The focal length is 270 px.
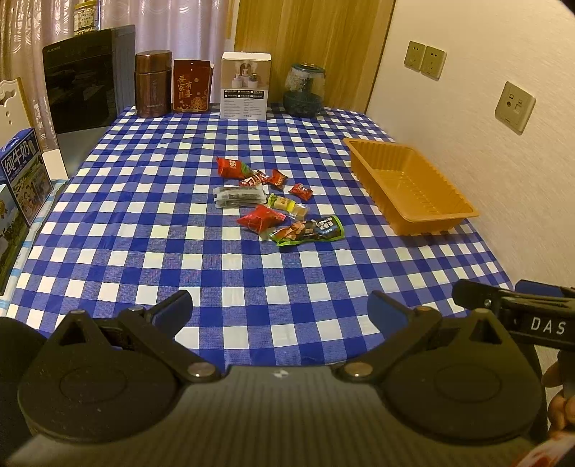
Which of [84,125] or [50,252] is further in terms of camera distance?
[84,125]

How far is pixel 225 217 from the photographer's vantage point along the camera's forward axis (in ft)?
1.403

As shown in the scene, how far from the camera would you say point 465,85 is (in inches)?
18.51

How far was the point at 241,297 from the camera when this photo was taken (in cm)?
32.3

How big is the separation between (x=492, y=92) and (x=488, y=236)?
1.076ft

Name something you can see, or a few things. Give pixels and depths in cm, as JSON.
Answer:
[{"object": "orange tray", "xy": [410, 187], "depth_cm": 58.2}, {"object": "checkered desk", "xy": [180, 259], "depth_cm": 35.1}]

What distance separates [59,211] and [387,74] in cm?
100.5

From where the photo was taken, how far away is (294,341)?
0.289m

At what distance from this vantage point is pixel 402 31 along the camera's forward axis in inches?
25.10

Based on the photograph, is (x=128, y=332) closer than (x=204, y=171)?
Yes

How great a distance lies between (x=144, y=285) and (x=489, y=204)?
2.188 ft

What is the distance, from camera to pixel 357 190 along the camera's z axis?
533 mm

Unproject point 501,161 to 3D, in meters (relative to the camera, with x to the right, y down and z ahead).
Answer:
(0.474, -0.141, 0.416)

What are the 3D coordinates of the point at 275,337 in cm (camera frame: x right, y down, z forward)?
(-0.5, 12.6, 28.9)

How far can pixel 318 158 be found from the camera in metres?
0.609

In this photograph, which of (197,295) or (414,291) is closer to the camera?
(197,295)

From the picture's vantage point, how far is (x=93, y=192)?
41.9 cm

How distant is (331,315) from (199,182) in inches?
13.13
